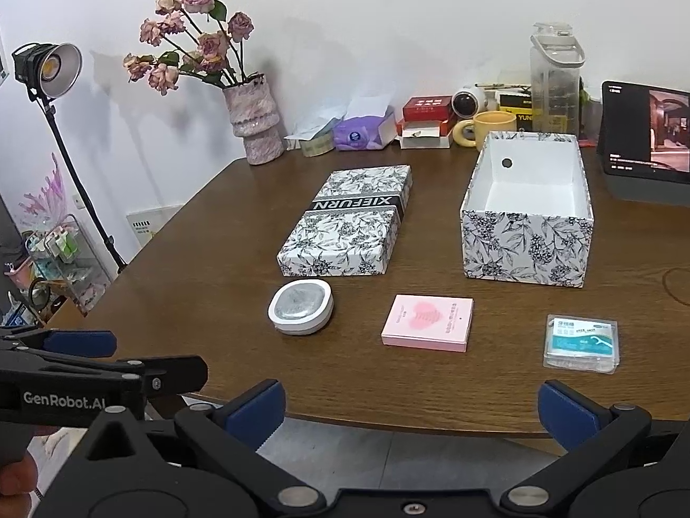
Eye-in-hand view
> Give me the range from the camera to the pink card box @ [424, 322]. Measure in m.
0.435 metres
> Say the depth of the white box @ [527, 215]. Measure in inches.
16.1 inches
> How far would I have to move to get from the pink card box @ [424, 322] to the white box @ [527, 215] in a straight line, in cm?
16.5 centimetres
